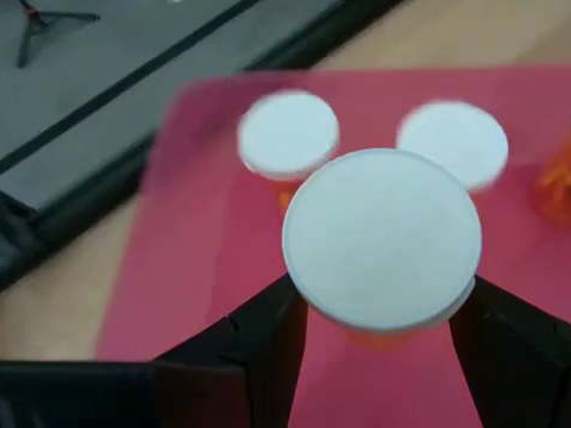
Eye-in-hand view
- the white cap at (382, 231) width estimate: 0.040 m
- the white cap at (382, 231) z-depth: 0.079 m
